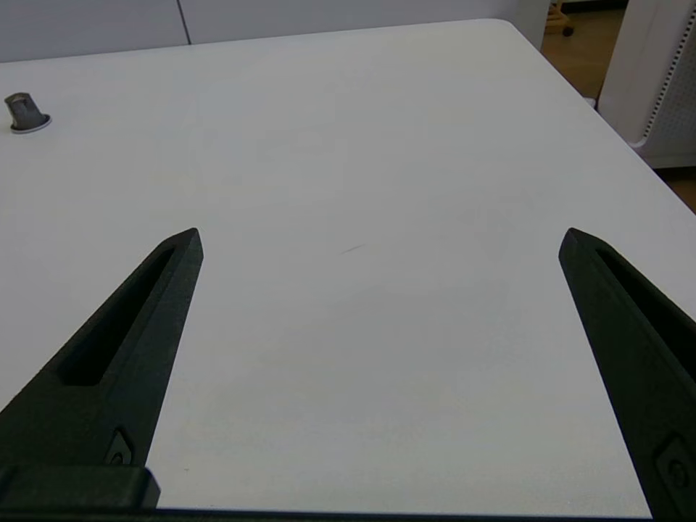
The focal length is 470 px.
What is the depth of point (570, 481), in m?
0.23
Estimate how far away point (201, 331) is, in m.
0.30
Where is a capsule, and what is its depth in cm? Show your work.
Pixel: (25, 112)
Edge pixels: (23, 92), (32, 130)
Size in pixels = sqrt((32 - 23)^2 + (130 - 92)^2) = 39 px
Actual size ≈ 3.7 cm
Distance = focal length * actual size / size in pixels = 470 * 3.7 / 39 = 44.6 cm
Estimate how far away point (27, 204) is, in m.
0.39
